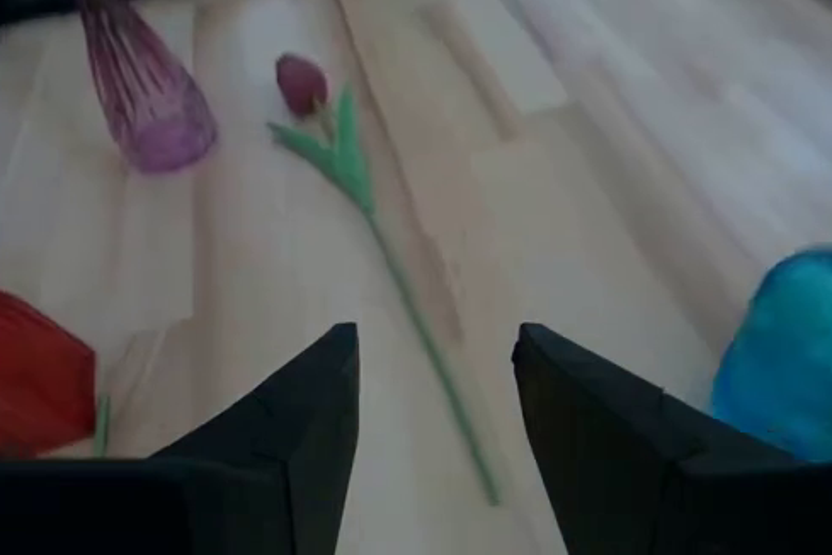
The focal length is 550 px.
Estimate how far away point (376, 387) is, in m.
0.267
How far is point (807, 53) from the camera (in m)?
0.397
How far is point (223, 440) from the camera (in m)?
0.061
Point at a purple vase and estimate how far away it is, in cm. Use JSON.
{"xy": [160, 121], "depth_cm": 36.0}
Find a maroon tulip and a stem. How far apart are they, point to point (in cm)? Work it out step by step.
Maroon tulip: at (302, 79), depth ≈ 39.1 cm
Stem: at (395, 268), depth ≈ 31.0 cm
Gap in the image plane ≈ 14.7 cm
Depth gap = 39.1 - 31.0 = 8.1 cm
Distance = √(gap in the image plane² + depth gap²) = √(14.7² + 8.1²) = 16.8 cm
